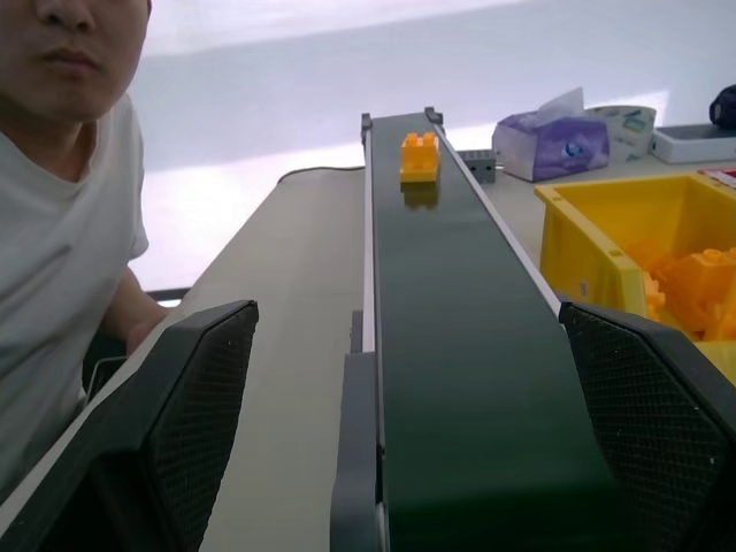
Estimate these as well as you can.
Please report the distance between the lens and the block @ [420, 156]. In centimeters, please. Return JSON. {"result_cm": 41.7}
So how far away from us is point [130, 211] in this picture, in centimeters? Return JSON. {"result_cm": 54.8}
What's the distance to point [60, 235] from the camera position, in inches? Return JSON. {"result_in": 17.7}
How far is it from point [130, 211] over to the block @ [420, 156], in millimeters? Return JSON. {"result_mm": 364}
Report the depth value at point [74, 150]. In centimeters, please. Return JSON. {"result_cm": 48.4}
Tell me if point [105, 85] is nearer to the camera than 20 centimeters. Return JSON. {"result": false}
